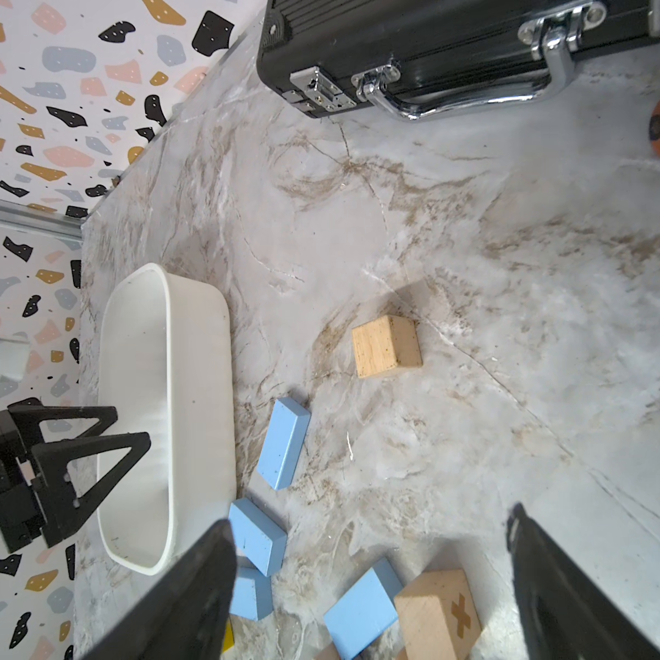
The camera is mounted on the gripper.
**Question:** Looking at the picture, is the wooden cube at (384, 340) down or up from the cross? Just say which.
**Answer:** up

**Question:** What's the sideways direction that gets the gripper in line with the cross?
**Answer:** right

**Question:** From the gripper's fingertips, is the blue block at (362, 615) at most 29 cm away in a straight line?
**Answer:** Yes.

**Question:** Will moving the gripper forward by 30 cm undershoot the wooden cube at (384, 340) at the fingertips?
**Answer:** No.

